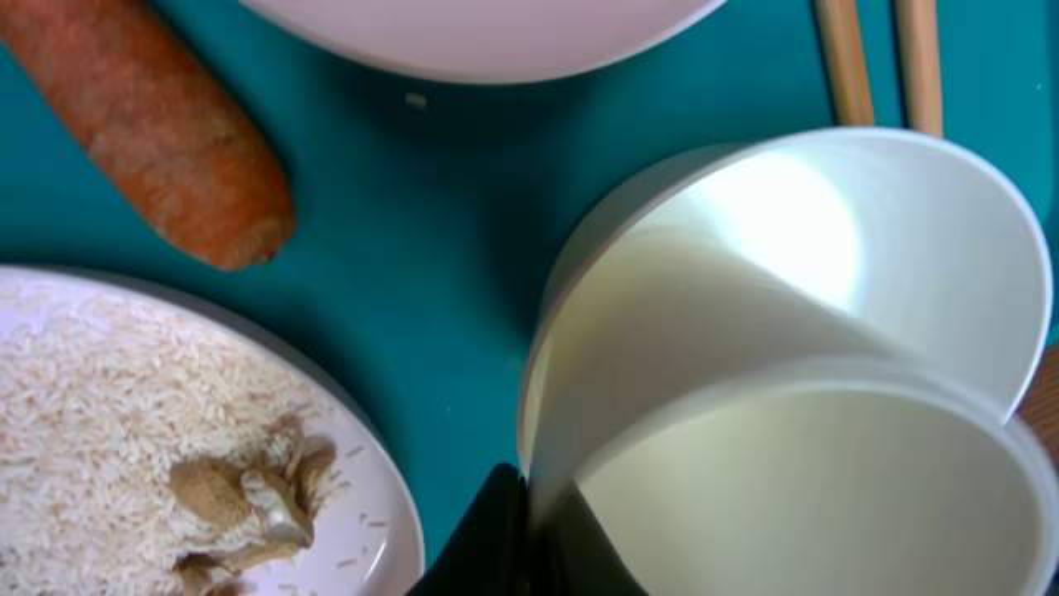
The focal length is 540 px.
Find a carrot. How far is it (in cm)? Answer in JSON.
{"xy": [159, 124], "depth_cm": 10.1}
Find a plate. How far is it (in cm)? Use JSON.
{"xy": [369, 532], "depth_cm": 16.8}
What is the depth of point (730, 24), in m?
0.126
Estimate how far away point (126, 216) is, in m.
0.129
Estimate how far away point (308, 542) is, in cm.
15.8
